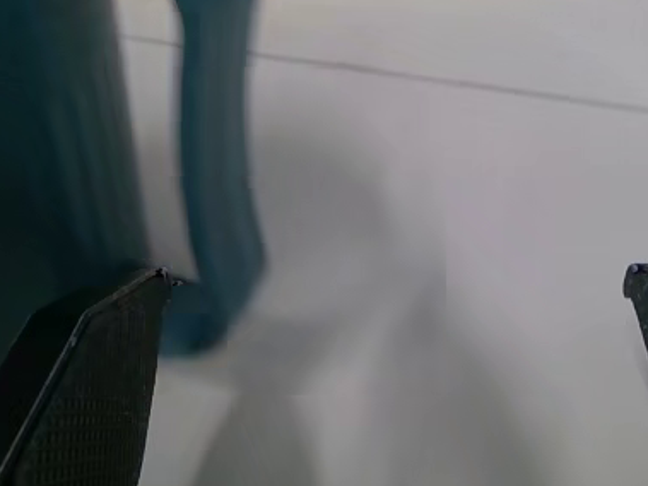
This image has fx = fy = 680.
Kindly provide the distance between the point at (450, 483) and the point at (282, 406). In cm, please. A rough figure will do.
around 3 centimeters

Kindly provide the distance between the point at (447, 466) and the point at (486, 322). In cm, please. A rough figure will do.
around 4 centimeters

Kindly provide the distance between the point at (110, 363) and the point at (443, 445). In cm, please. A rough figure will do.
around 7 centimeters

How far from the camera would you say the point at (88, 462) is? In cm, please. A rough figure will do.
around 7 centimeters

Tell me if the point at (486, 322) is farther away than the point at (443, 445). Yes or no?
yes

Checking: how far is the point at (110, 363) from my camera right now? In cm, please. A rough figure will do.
around 7 centimeters

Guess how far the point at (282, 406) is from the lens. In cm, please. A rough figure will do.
around 12 centimeters

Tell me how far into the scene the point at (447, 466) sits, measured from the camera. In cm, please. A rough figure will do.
around 12 centimeters

